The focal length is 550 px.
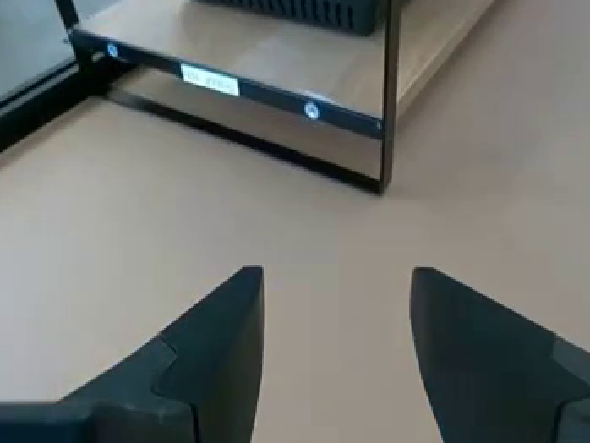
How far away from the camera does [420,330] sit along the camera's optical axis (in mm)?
99

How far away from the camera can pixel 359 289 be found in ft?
0.754

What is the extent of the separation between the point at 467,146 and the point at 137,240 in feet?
0.587

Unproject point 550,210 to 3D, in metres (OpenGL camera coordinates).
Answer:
(0.120, 0.005, -0.259)

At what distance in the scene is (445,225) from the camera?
255mm

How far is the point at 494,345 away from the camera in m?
0.072

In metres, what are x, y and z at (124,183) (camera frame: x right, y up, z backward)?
(-0.089, 0.020, -0.284)

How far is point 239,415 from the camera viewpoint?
81 mm

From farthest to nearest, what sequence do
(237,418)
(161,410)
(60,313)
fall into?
(60,313), (237,418), (161,410)

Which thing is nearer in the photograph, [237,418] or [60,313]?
[237,418]

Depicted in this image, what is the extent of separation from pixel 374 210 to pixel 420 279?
6.46 inches

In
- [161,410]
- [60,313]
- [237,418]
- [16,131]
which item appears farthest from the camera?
[16,131]

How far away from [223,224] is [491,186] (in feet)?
0.437

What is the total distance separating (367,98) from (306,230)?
0.219 feet

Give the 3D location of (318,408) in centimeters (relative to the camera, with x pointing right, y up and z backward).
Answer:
(0.8, -6.5, -19.4)

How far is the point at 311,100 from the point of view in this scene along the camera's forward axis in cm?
25.1

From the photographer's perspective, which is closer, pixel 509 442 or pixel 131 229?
pixel 509 442

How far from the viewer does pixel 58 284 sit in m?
0.237

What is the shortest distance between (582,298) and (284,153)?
157 mm

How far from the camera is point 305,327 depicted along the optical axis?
8.57 inches

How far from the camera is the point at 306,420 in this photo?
0.191 metres

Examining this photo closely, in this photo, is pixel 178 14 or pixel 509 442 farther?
pixel 178 14

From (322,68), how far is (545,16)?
24.1cm
